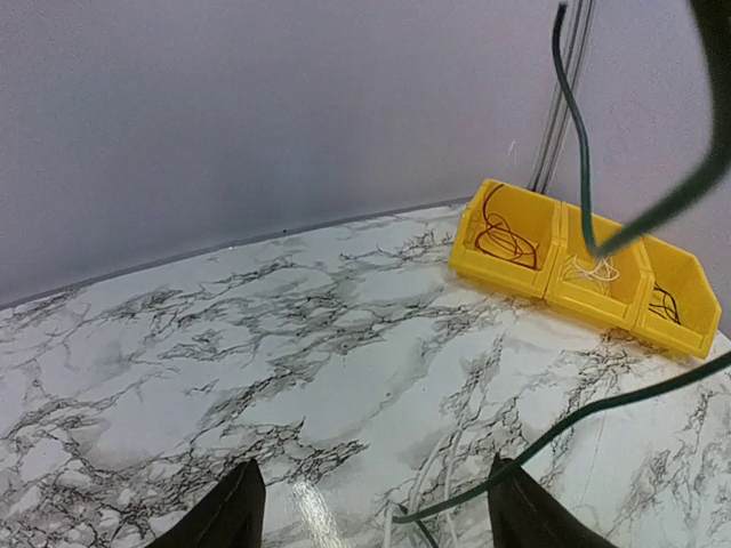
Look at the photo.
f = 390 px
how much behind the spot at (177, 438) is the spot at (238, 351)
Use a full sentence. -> Along the optical axis, the spot at (238, 351) is offset behind the spot at (177, 438) by 8.2 centimeters.
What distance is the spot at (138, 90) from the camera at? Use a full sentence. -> Measured from the camera, the spot at (138, 90) is 34.2 centimeters away.
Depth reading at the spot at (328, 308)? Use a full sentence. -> The depth at the spot at (328, 308) is 41.6 centimeters.
